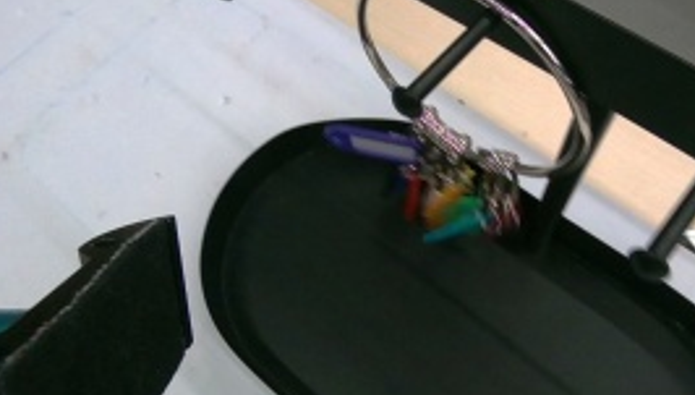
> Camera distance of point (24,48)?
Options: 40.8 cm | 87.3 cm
40.8 cm
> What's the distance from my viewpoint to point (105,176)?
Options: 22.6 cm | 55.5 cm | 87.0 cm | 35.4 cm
35.4 cm
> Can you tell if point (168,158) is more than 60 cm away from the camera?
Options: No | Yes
No
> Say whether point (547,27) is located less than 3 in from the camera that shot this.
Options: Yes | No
No
